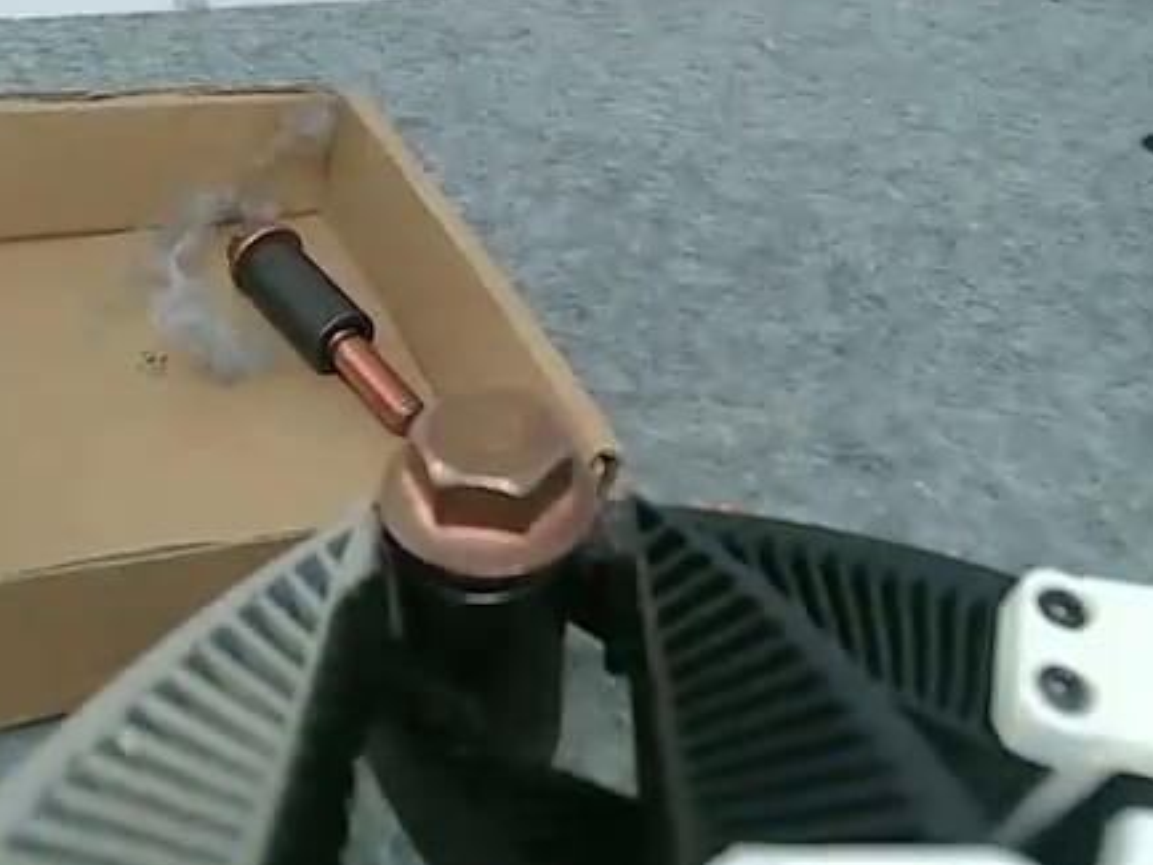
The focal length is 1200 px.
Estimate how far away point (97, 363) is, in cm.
29.6
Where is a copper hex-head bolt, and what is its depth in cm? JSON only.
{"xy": [491, 496], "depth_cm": 11.8}
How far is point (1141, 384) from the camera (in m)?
0.374
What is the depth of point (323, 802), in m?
0.093
